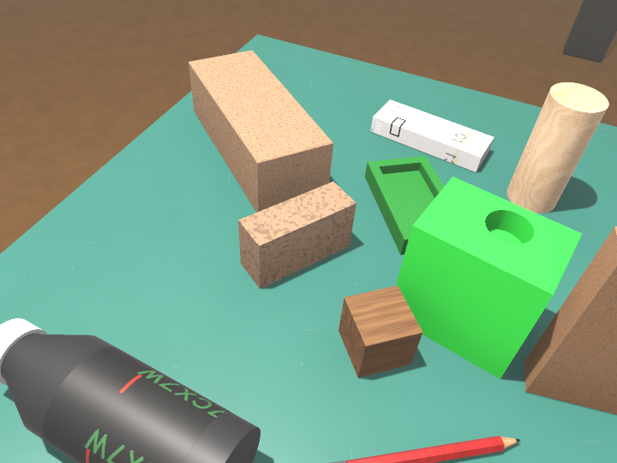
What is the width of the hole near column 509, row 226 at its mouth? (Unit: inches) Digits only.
1.0
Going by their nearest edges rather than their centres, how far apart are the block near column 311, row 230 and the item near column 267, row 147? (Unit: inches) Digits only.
1.1
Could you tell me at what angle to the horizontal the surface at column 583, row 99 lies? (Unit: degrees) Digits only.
0
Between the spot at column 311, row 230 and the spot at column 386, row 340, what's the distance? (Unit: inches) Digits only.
3.4
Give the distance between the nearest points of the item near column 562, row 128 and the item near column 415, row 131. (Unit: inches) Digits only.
1.1
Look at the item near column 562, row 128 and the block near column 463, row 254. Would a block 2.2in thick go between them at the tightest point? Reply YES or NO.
YES
